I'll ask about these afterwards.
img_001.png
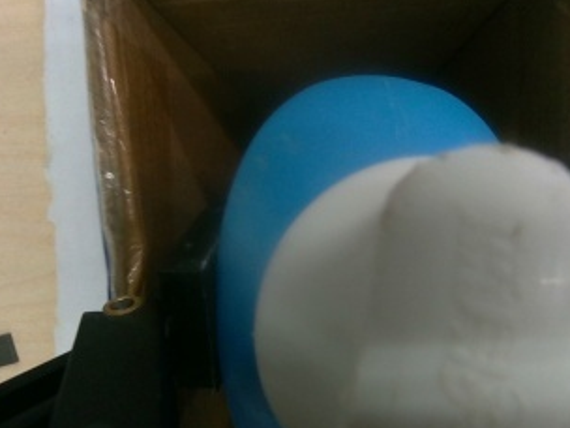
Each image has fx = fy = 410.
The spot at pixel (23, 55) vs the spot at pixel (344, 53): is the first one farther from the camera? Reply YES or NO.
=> YES
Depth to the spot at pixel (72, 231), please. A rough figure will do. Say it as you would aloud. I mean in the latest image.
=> Eleven inches
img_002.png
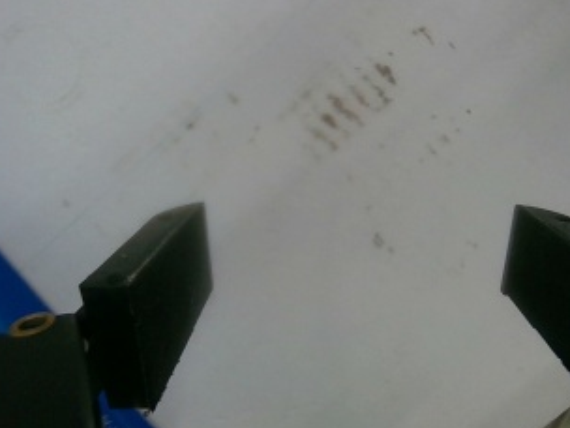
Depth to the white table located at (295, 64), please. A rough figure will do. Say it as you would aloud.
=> Ten inches
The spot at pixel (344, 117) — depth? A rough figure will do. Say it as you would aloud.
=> Ten inches
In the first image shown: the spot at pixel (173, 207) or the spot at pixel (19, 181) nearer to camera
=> The spot at pixel (173, 207)
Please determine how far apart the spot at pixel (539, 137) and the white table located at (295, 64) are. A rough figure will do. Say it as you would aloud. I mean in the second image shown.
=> Six inches
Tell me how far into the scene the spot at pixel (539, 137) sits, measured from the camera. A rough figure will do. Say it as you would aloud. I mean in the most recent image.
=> Nine inches
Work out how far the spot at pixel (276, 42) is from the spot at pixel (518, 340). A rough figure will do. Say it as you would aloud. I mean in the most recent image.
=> Nine inches
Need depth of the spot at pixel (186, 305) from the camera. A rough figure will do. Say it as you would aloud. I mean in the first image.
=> Three inches
